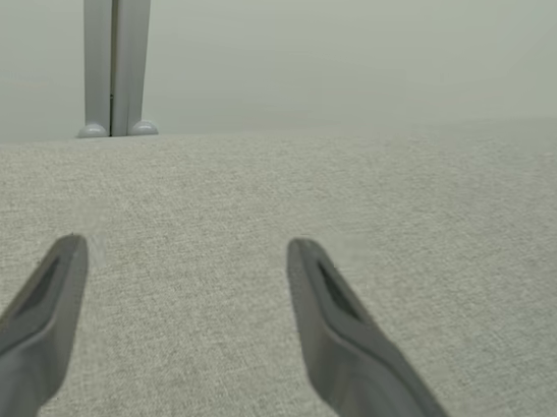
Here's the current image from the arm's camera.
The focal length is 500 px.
I'm wondering how far the grey post at (128, 2) is from the point at (257, 149). I need it in centimetres.
Answer:
32.5 centimeters
Distance, the point at (460, 189) to the point at (40, 181), in centimetres?
Answer:
26.4 centimeters
Looking at this photo, what's the depth of the grey post at (128, 2), in centimetres?
Answer:
56.2 centimeters
